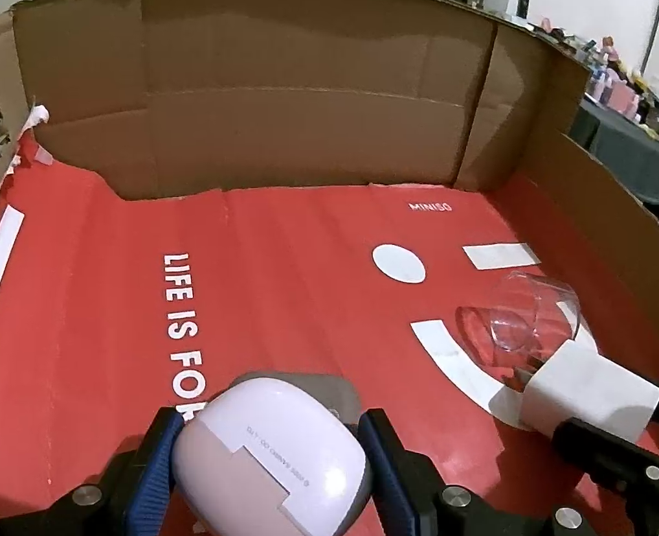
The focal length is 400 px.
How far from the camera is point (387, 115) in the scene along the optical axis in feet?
0.793

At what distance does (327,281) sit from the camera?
199 mm

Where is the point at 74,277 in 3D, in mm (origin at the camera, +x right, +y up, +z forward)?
(-112, -2, 151)

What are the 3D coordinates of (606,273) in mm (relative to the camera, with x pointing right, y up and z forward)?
(194, 3, 229)

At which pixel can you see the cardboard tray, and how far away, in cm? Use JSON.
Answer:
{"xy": [305, 96], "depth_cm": 21.8}

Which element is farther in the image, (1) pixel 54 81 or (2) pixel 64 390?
(1) pixel 54 81

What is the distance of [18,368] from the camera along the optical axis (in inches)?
4.18

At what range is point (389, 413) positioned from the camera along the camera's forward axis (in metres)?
0.150

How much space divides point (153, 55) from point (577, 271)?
0.967ft

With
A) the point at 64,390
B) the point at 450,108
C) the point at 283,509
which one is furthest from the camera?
the point at 450,108

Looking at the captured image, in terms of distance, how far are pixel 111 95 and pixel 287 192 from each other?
12.2 centimetres

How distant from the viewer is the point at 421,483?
7.9cm

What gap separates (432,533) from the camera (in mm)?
66

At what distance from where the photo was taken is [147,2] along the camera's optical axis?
0.151 meters

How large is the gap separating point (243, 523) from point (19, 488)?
0.248 feet

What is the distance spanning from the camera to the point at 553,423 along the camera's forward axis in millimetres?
140

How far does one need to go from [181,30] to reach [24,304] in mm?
151
